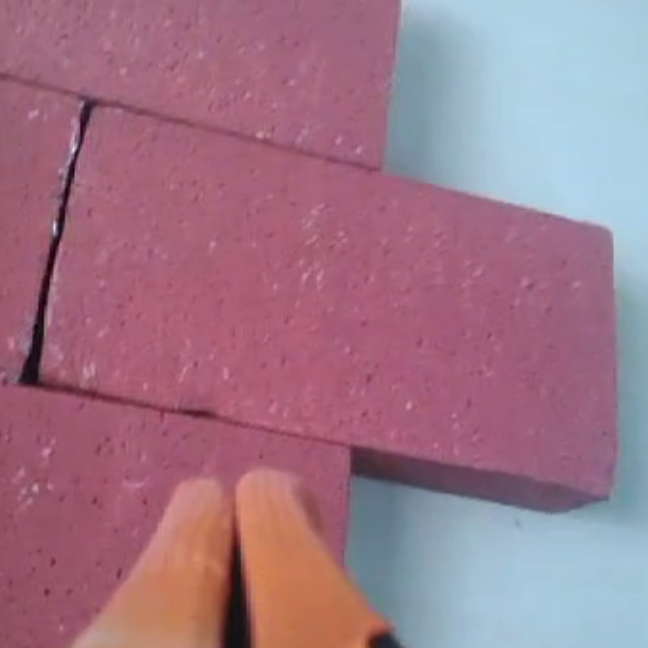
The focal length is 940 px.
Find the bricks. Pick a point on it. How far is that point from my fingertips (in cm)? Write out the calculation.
Where the fingertips would meet: at (239, 547), depth ≈ 12.0 cm
Bricks: at (304, 289), depth ≈ 37.4 cm
Ahead = object depth - fingertip depth = 37.4 - 12.0 = 25.4 cm
Right of the fingertips ≈ 2.5 cm
Down from the fingertips ≈ -3.5 cm
Distance = √(ahead² + right² + down²) = √(25.4² + 2.5² + (-3.5)²) = 25.8 cm
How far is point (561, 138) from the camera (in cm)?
49.3
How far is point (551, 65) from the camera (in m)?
0.507
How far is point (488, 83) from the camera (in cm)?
49.4
